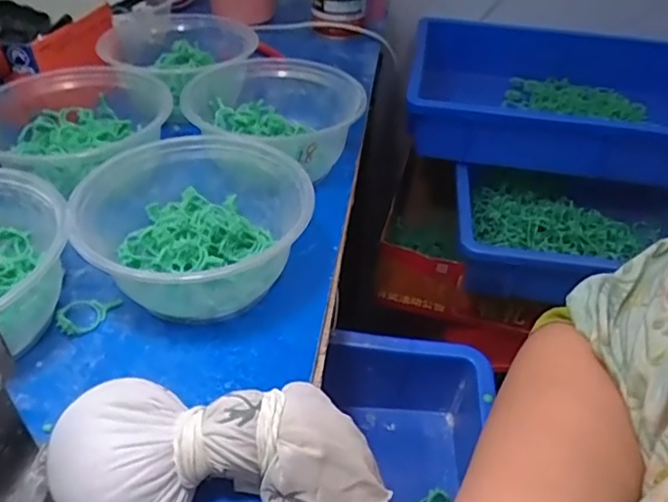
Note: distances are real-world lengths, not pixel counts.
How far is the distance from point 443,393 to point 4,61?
16.77 inches

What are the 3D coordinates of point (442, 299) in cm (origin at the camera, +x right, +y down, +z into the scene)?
(13.3, 5.9, 70.4)

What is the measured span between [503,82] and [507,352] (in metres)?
0.437

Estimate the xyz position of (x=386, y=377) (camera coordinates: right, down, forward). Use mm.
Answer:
(40, 95, 432)

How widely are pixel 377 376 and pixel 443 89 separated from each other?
63.8cm

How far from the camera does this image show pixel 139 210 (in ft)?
1.228

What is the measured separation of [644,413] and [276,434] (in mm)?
159

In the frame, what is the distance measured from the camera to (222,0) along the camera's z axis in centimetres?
68.2

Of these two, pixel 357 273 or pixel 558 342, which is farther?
pixel 357 273

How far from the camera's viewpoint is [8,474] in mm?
238

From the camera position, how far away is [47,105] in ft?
1.511

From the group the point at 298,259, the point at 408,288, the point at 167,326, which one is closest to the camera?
the point at 167,326

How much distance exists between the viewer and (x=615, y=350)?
0.909ft

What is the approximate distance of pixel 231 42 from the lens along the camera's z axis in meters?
0.545

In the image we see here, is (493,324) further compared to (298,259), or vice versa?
(493,324)

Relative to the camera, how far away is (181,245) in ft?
1.080

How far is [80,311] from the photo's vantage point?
34.1 centimetres

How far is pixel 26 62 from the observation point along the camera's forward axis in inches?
17.71

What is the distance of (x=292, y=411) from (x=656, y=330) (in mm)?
160

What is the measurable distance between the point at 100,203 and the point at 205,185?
0.228 ft

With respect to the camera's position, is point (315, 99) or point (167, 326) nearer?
point (167, 326)

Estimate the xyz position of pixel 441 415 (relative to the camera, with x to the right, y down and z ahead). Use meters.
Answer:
(0.084, 0.129, 0.450)

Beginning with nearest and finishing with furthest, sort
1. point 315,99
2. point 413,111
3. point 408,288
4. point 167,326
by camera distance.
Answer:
1. point 167,326
2. point 315,99
3. point 413,111
4. point 408,288
